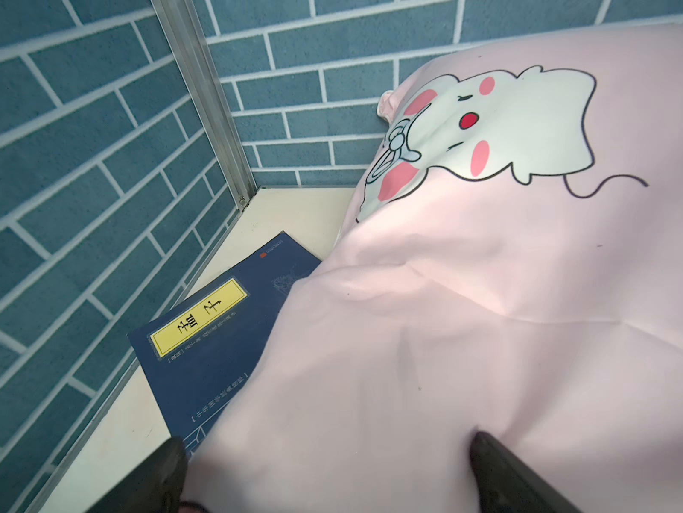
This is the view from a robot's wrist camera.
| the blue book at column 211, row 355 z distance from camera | 24.8 centimeters |
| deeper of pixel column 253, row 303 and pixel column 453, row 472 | pixel column 253, row 303 |
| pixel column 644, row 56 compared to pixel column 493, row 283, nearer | pixel column 493, row 283 |
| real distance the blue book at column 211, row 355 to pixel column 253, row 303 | 5.8 centimeters |
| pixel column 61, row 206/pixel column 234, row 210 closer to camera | pixel column 61, row 206 |
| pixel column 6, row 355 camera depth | 21.8 centimeters |
